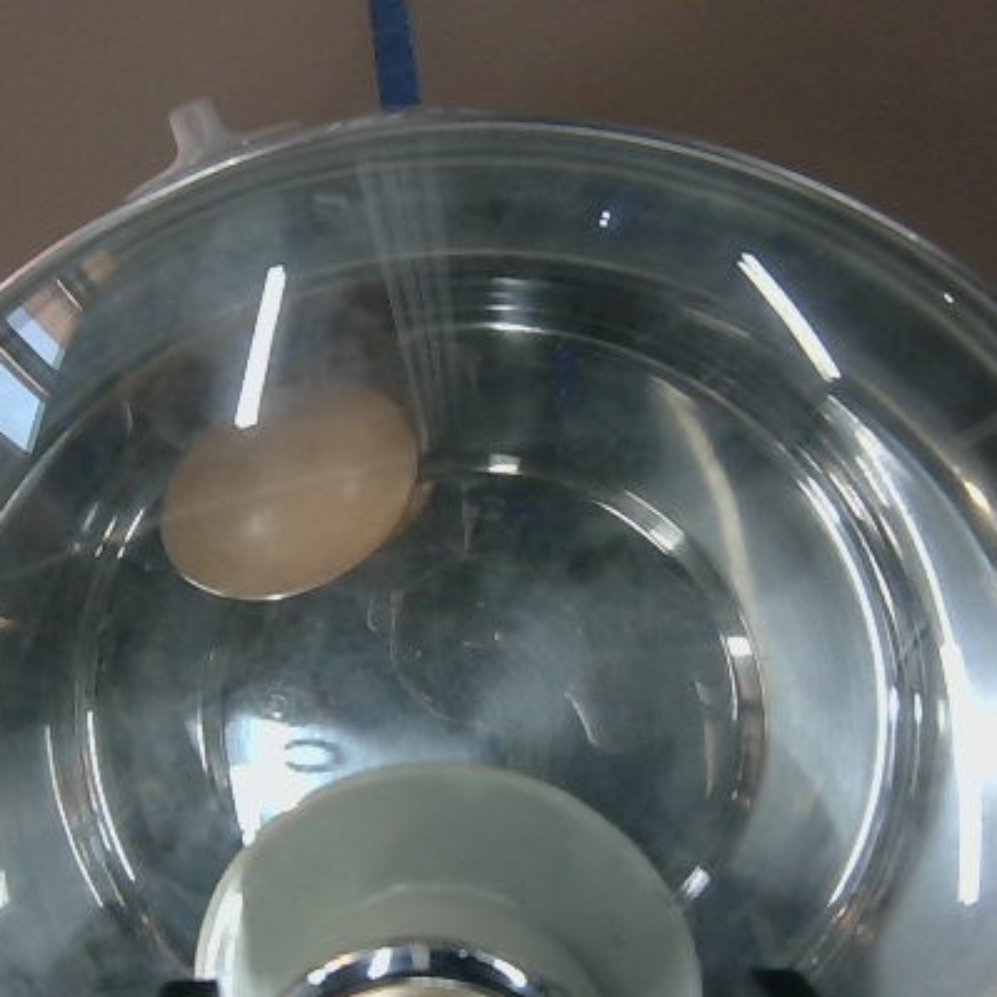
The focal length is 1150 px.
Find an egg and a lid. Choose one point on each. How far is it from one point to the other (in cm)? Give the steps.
Egg: at (281, 500), depth ≈ 24.4 cm
Lid: at (598, 463), depth ≈ 25.7 cm
Gap across the image ≈ 7.0 cm
Depth gap = 25.7 - 24.4 = 1.3 cm
Straight-line distance = √(gap across the image² + depth gap²) = √(7.0² + 1.3²) = 7.1 cm
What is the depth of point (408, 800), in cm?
15.1
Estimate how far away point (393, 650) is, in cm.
28.5
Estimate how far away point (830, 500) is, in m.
0.226
